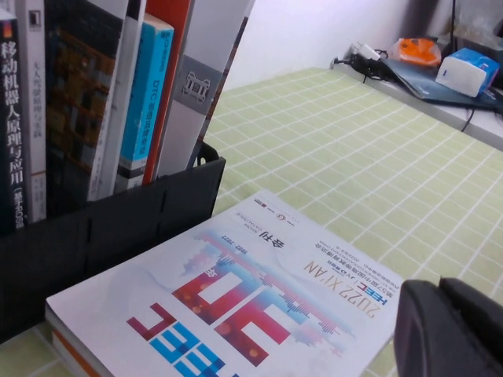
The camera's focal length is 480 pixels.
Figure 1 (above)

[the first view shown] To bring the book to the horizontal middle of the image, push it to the right.
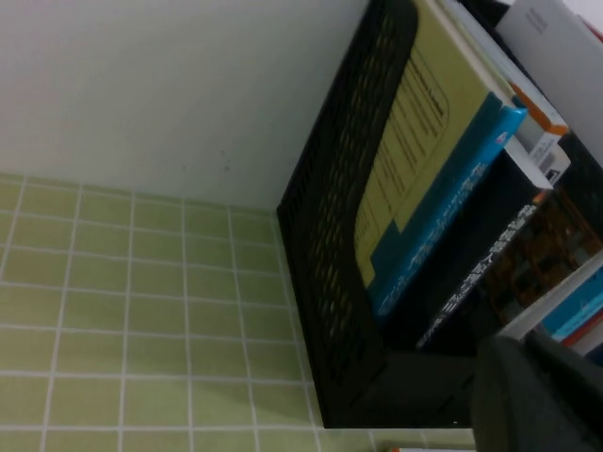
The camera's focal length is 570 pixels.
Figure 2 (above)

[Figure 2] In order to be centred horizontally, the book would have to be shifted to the left.
